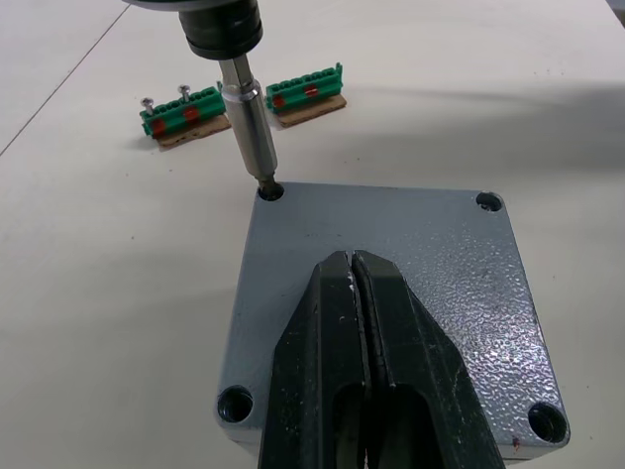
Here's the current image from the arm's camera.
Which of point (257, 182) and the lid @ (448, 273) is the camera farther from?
point (257, 182)
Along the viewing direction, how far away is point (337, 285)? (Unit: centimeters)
roughly 8.1 cm
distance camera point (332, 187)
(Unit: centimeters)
roughly 12.0 cm
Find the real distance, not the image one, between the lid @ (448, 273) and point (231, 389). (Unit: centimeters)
roughly 6.1 cm
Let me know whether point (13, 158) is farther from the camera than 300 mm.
no
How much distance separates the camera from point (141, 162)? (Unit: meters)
roughly 0.196 m
